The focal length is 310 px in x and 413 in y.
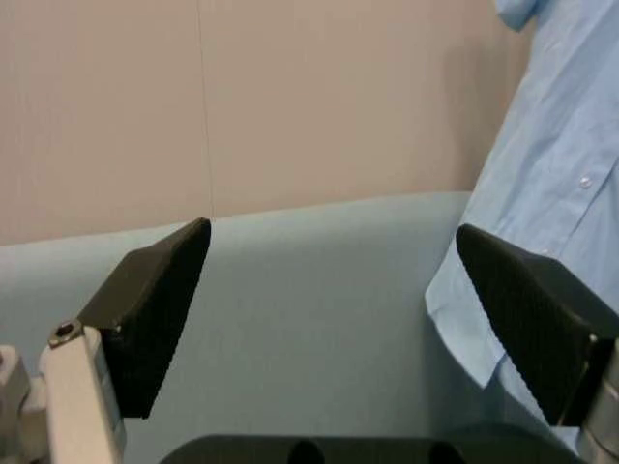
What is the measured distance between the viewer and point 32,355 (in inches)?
17.43

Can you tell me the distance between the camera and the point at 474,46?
2.436 ft

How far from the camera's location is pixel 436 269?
2.054 feet

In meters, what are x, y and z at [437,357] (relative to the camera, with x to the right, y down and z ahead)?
(0.279, 0.194, 0.661)

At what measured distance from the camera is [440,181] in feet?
2.49

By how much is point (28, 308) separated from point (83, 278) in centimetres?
7.1

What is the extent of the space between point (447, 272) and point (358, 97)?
12.61 inches

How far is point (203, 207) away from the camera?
1.914ft

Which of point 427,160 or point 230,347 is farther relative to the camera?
point 427,160

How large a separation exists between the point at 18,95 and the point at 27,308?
239mm

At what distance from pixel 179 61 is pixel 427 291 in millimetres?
560

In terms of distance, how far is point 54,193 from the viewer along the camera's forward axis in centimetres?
49.7

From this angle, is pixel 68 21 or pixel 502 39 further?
pixel 502 39

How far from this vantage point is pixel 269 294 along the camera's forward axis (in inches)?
20.49

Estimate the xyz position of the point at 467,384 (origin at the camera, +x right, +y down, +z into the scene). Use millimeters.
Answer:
(363, 251, 699)

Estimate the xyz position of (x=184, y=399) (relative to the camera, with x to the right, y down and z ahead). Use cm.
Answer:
(-19.1, 19.5, 49.4)

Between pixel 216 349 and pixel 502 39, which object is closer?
pixel 216 349

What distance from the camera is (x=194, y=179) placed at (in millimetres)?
569

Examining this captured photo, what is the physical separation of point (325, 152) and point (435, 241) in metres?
0.26

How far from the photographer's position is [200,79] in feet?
1.80
